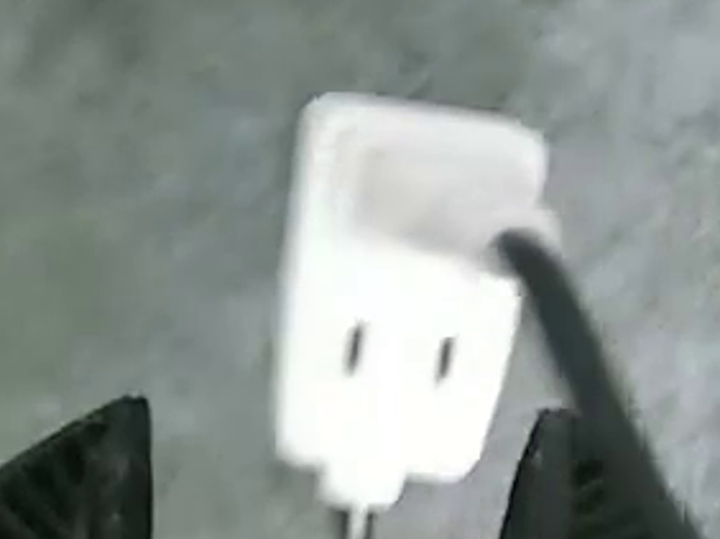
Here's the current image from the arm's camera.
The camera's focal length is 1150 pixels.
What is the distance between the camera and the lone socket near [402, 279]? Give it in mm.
148 mm.
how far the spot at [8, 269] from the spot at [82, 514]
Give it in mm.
~65 mm
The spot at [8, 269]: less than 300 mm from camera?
Yes.
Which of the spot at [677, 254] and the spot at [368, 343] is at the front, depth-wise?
That would be the spot at [368, 343].
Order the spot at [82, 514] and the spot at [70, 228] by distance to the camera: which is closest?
Closer: the spot at [82, 514]
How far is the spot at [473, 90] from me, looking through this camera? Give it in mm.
Looks like 166 mm.
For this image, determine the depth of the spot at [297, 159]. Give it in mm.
I'd estimate 165 mm.
